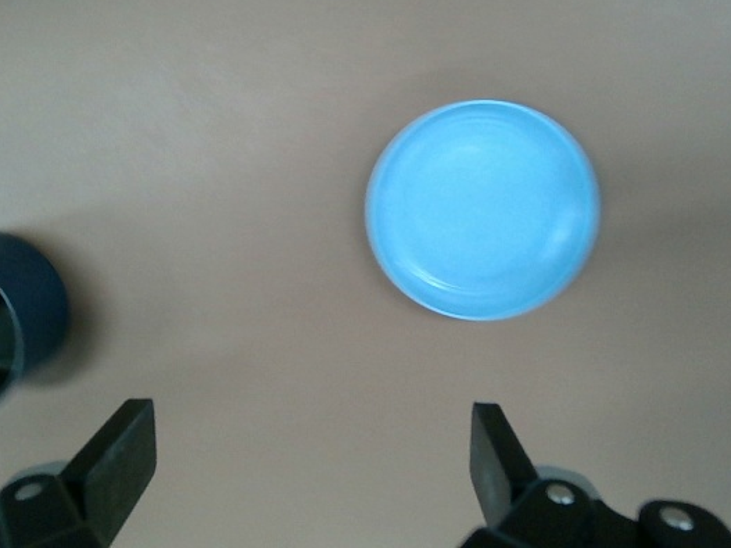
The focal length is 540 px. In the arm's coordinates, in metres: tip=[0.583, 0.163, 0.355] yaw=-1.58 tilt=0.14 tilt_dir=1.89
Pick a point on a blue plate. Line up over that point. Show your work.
Blue plate: pixel (483, 200)
Where the gripper would land: (385, 223)
Gap right in the image ≈ 0.090 m
Gap up in the image ≈ 0.021 m
Image right, in the arm's axes = (cos(yaw), sin(yaw)) = (cos(-1.58), sin(-1.58)) = (-0.009, -1.000)
Image up, in the arm's axes = (-sin(yaw), cos(yaw)) = (1.000, -0.009)
Move = gap right * image right + gap up * image up = 0.090 * (-0.009, -1.000) + 0.021 * (1.000, -0.009) = (0.020, -0.090) m
Goal = tip + move = (0.583, 0.163) + (0.020, -0.090) = (0.603, 0.073) m
Distance to move = sqrt(0.020^2 + (-0.090)^2) = 0.092 m
Lined up before moving (within 0.02 m)? 0.092 >= 0.02, so no
